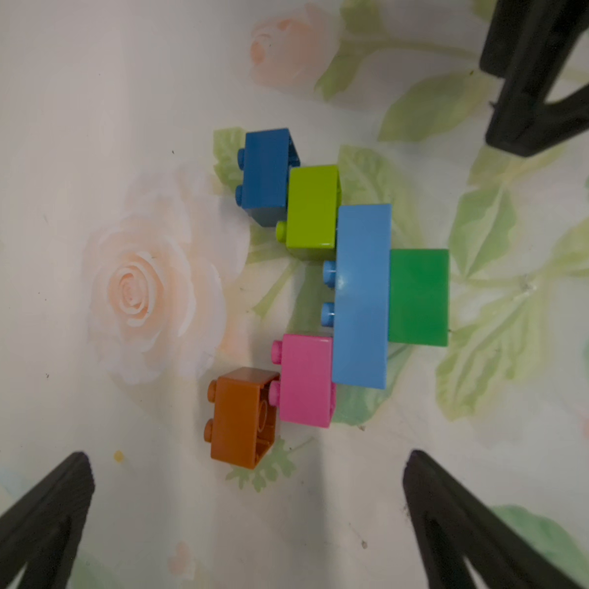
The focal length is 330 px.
Q1. Work out how far the gripper fingertips are from the pink cube-like brick. Reply in plain English.
A1. About 42 mm.

